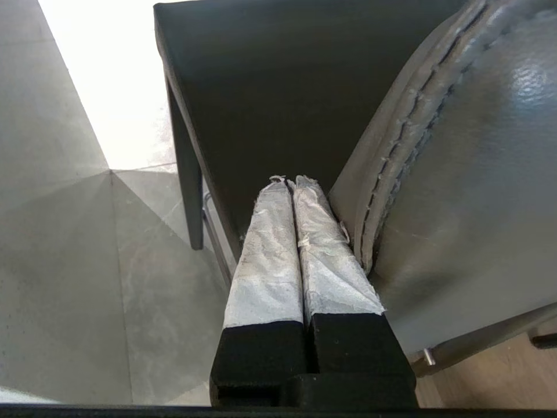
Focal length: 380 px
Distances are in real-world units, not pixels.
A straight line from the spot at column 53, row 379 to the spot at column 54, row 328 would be 6.7 cm long.
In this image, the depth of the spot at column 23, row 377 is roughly 36.7 cm.
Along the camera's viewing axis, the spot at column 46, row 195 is 55.8 cm out.
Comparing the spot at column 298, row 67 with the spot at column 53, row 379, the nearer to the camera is the spot at column 298, row 67.
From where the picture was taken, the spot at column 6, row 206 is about 41.8 cm away.
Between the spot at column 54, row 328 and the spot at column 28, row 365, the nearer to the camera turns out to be the spot at column 28, row 365.
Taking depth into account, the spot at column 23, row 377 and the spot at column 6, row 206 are 19.1 cm apart.
